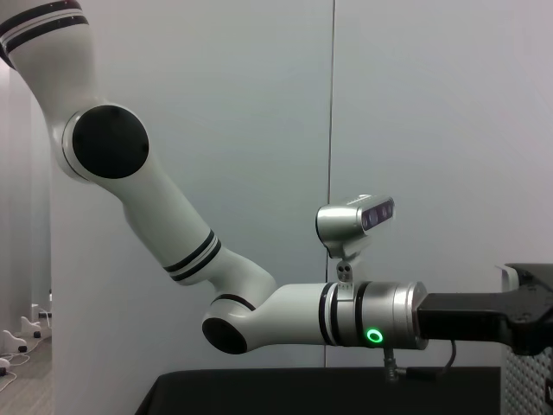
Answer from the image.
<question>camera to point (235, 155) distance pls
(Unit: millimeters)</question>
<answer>about 757 millimeters</answer>
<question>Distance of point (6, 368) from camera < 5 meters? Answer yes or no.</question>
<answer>yes</answer>
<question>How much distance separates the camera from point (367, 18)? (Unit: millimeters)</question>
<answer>about 760 millimeters</answer>
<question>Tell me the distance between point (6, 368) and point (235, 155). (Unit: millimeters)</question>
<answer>about 2607 millimeters</answer>
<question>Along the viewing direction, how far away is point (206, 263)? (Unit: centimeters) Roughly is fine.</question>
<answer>about 49 centimeters</answer>
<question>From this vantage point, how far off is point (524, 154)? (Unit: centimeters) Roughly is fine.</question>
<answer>about 80 centimeters</answer>
